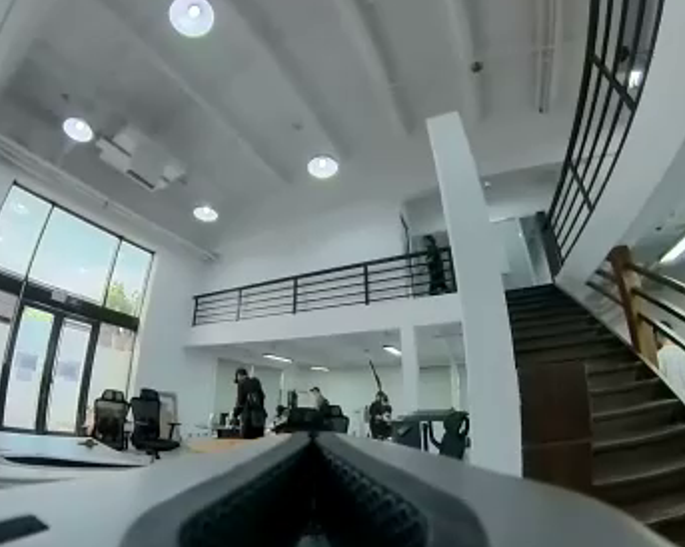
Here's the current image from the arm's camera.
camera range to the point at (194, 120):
17 feet
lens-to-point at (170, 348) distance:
21 feet
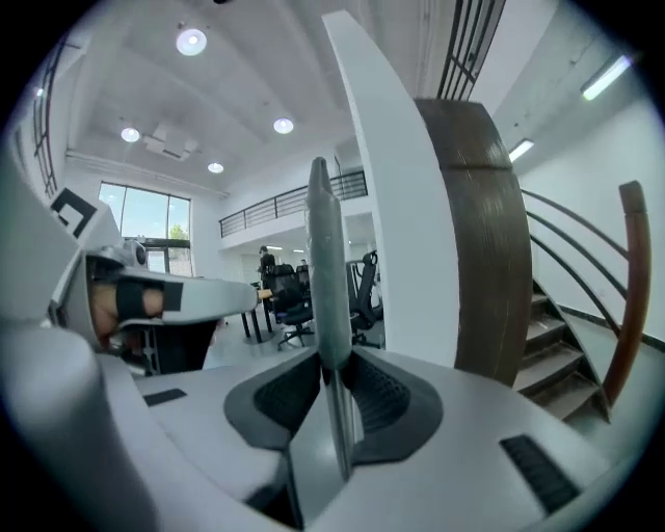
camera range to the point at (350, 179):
15 feet
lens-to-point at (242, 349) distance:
7 feet
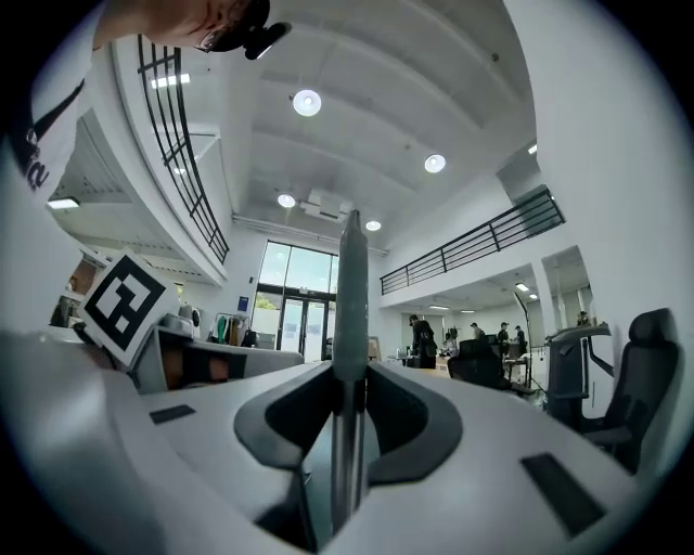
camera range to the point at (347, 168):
15 feet
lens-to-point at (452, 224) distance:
14 feet
